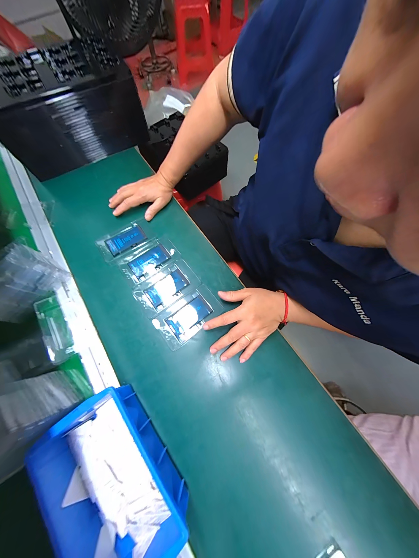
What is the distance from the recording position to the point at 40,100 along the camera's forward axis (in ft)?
1.25

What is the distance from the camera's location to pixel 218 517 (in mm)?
270

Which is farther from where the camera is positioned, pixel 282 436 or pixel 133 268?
pixel 133 268

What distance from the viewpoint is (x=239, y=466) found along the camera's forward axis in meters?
0.29

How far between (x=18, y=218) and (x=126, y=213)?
270 millimetres

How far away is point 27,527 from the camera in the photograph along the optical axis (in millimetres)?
439

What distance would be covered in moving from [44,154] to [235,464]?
2.562 ft

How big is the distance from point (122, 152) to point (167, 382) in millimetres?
636

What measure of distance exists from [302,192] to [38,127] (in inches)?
23.46

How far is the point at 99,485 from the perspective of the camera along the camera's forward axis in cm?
25.6

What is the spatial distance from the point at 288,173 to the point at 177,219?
0.29 m

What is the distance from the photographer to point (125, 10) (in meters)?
0.58

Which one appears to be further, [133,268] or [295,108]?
[133,268]

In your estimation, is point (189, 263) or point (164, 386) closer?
point (164, 386)

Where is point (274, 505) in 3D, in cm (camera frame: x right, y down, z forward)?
(9.6, 33.4, 26.4)

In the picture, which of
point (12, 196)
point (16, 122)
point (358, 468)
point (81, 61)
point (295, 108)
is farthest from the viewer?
point (12, 196)

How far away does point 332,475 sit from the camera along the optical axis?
280 millimetres

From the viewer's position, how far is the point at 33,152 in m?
0.44

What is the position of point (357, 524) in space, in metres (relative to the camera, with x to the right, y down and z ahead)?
(0.219, 0.364, 0.266)

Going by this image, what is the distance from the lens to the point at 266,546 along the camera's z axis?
251 millimetres

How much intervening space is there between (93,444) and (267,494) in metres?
0.27

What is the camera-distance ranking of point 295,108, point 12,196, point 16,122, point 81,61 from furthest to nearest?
point 12,196 → point 81,61 → point 16,122 → point 295,108

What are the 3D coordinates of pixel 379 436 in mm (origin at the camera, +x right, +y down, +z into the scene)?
(412, 381, 433)
